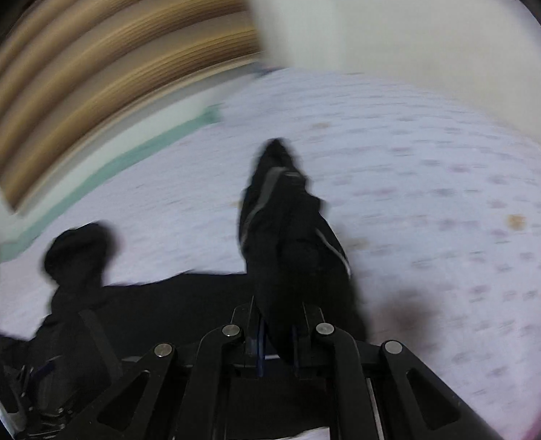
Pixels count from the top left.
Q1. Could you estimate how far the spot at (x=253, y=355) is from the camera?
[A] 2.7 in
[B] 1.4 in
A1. [A]

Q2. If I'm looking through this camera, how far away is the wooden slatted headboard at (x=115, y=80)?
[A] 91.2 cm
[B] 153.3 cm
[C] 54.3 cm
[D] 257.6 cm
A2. [C]

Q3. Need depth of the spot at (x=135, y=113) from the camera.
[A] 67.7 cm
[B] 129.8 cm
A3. [A]

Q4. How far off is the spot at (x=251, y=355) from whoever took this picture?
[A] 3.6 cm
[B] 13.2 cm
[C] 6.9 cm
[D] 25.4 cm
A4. [C]

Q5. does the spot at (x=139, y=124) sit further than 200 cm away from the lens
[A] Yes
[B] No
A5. [B]

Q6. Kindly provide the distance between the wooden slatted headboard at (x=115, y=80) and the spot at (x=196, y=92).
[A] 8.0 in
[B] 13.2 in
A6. [B]

